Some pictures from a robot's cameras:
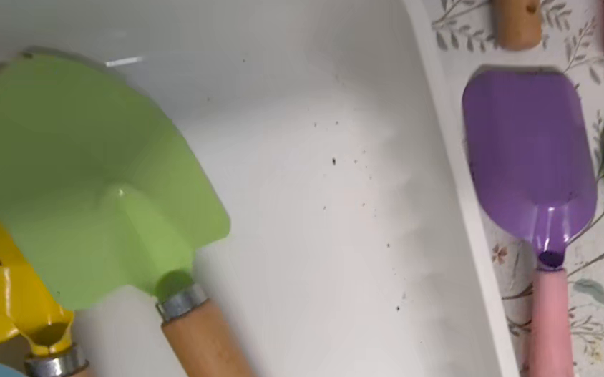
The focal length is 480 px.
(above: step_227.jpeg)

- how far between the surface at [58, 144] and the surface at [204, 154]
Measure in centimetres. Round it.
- 5 cm
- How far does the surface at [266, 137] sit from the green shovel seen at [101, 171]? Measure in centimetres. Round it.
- 7 cm
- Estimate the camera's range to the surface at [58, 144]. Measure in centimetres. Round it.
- 22 cm
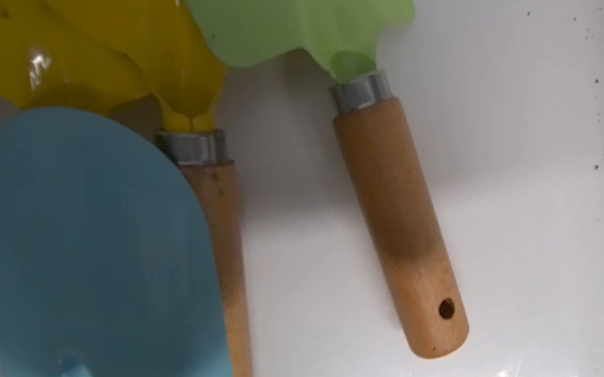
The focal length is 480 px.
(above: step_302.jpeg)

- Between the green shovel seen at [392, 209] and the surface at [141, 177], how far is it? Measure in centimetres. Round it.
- 7 cm
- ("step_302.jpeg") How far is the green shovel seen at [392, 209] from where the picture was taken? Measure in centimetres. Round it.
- 14 cm
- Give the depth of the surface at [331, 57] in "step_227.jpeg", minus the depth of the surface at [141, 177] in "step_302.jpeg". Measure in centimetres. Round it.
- 11 cm
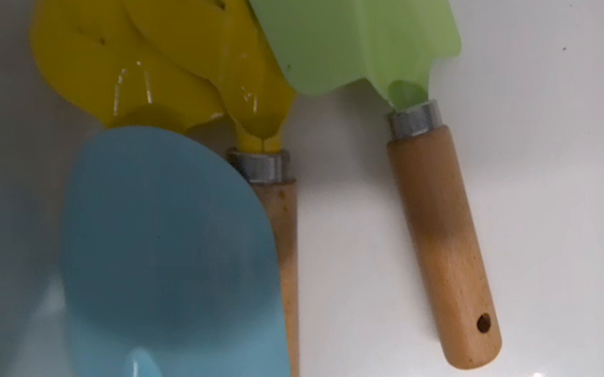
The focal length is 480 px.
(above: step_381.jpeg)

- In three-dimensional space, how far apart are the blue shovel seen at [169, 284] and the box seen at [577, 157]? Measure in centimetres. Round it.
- 15 cm
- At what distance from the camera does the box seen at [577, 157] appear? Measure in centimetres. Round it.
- 17 cm
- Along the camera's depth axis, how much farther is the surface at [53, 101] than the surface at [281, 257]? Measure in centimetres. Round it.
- 3 cm
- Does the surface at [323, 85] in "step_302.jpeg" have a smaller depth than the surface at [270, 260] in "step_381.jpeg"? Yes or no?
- no
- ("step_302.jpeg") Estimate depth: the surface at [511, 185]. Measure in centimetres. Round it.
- 17 cm
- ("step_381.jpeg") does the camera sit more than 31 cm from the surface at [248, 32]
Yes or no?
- no
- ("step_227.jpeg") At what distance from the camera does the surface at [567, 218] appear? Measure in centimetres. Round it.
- 22 cm
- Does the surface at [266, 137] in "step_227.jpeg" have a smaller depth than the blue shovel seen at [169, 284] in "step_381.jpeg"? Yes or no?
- no
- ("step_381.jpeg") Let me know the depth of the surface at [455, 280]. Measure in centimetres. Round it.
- 15 cm
